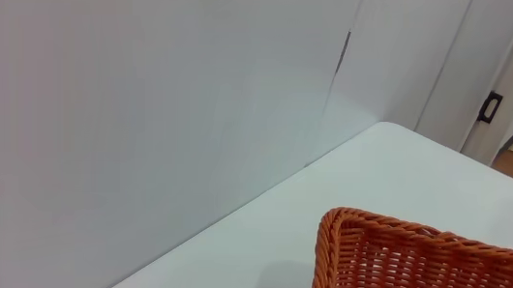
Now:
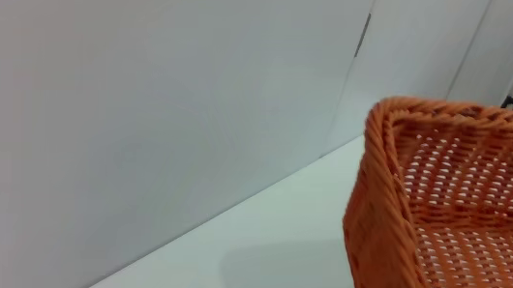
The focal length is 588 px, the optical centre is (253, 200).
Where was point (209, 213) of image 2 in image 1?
[202, 223]
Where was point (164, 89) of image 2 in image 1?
[157, 113]
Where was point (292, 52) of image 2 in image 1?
[277, 69]
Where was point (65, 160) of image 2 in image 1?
[66, 185]
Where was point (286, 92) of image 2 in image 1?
[273, 106]
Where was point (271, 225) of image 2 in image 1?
[262, 233]
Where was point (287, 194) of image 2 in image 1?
[277, 202]
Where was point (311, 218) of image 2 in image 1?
[300, 225]
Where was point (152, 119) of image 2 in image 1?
[146, 141]
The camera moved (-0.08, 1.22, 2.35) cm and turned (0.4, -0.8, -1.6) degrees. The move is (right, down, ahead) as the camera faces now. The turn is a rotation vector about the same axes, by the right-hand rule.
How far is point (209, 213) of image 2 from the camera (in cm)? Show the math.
Match in image 1: (202, 223)
Lens distortion: small
With the camera's turn undone = (202, 223) rotated by (-0.4, 0.8, 1.6) degrees = (210, 226)
Disparity in y = 226 - 213 = 13 px
Pixels from centre = 226 - 200 = 26 px
Depth = (focal length * move down - pixels from centre * move ahead) / disparity = (588 * 1.22 - 26 * 2.35) / 13 = (717.36 - 61.1) / 13 = 656.26 / 13 = 50.5 cm
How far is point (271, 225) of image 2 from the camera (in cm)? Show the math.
Match in image 1: (262, 233)
Lens distortion: small
With the camera's turn undone = (262, 233) rotated by (-0.4, 0.8, 1.6) degrees = (269, 237)
Disparity in y = 237 - 225 = 12 px
Pixels from centre = 237 - 200 = 37 px
Depth = (focal length * move down - pixels from centre * move ahead) / disparity = (588 * 1.22 - 37 * 2.35) / 12 = (717.36 - 86.95) / 12 = 630.41 / 12 = 52.5 cm
